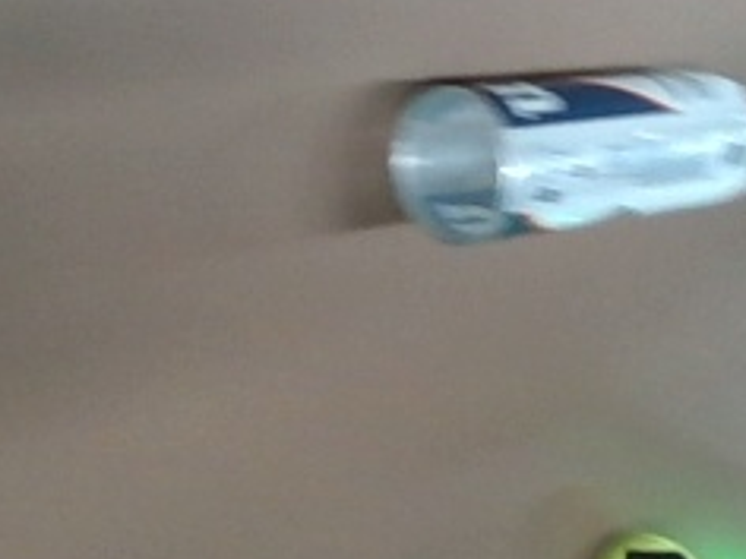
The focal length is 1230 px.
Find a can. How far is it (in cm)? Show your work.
Location: (494, 156)
Edges: (573, 77), (589, 225)
Apparent span = √((589 − 573)² + (225 − 77)²) = 149 px
Real span ≈ 7.3 cm
Distance from the camera = focal length × real span ÷ apparent span = 1230 × 7.3 ÷ 149 = 60.3 cm
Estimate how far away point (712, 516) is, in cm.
93.8
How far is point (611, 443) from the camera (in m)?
0.81
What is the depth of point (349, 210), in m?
0.60
